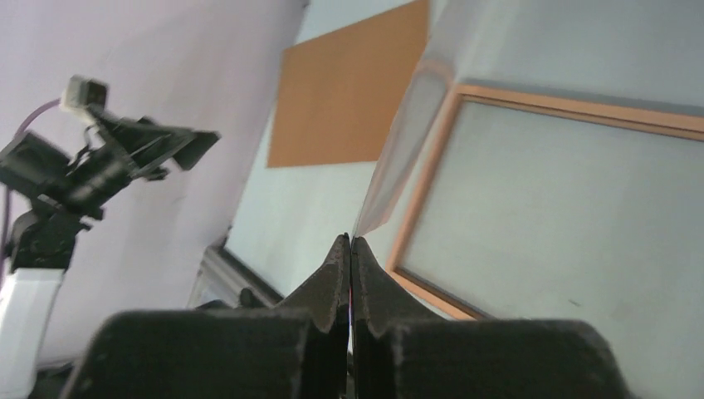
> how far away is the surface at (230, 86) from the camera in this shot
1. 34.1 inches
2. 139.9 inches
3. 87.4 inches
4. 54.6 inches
1
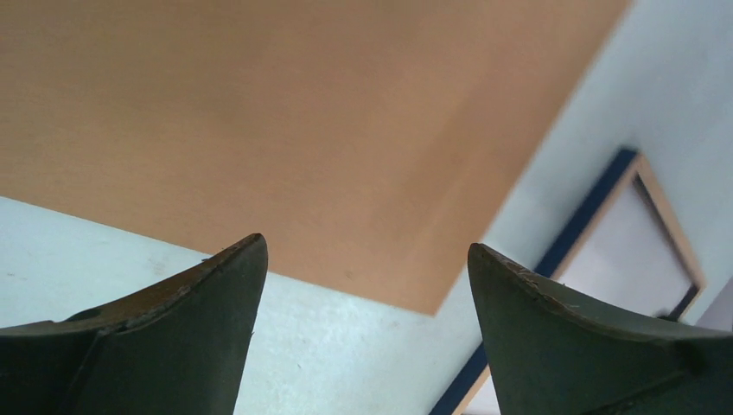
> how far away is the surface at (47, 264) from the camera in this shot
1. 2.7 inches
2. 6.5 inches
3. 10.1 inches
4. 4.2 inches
2
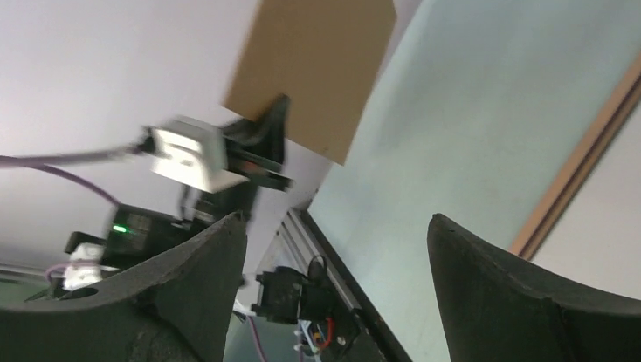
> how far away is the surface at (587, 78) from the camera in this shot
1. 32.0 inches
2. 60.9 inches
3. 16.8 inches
3
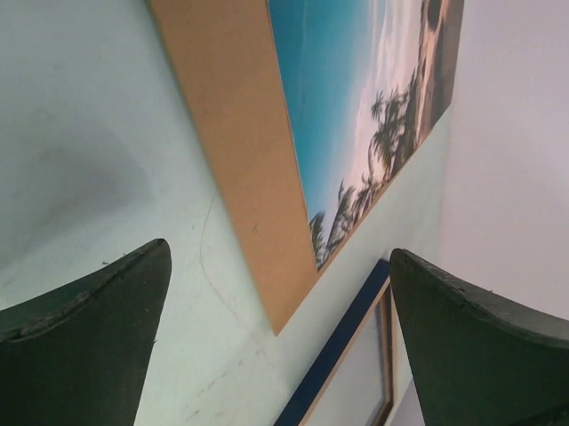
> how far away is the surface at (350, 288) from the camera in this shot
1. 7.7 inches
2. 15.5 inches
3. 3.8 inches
2
